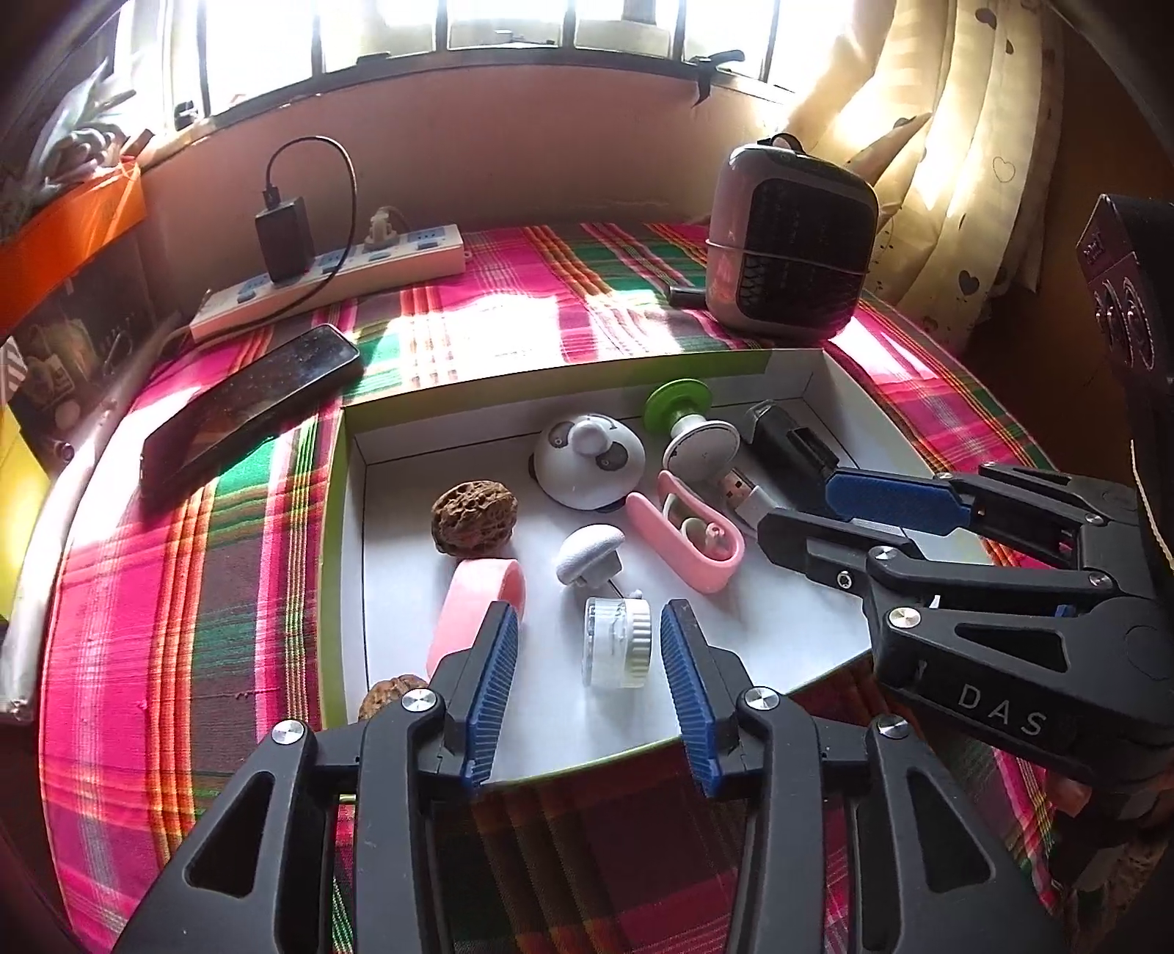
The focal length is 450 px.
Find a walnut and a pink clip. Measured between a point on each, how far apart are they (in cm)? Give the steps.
Walnut: at (475, 518), depth ≈ 14.4 cm
Pink clip: at (706, 571), depth ≈ 15.0 cm
Difference across the image ≈ 8.0 cm
Depth difference = 15.0 − 14.4 = 0.6 cm
Straight-line distance = √(difference across the image² + depth difference²) = √(8.0² + 0.6²) = 8.0 cm
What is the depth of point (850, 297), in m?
0.25
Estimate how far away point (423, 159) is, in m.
0.36
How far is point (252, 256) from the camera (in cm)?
35.3
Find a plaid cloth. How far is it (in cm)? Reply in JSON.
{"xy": [617, 829], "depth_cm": 10.7}
